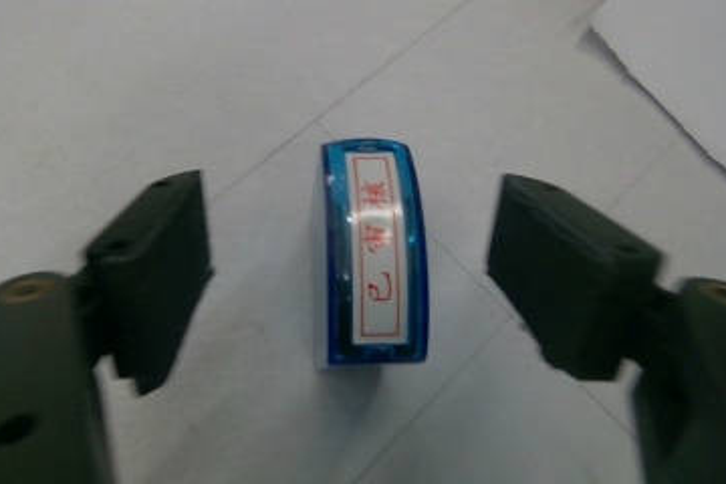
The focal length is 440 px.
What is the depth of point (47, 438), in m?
0.05
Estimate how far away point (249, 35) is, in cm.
16.2
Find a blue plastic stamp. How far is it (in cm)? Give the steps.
Location: (366, 220)
Endpoints: (368, 139), (372, 361)
Size in the image = sqrt((372 - 368)**2 + (361 - 139)**2) = 222 px
Actual size ~ 4.5 cm
Distance = focal length * actual size / size in the image = 440 * 4.5 / 222 = 8.9 cm
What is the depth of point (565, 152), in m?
0.15
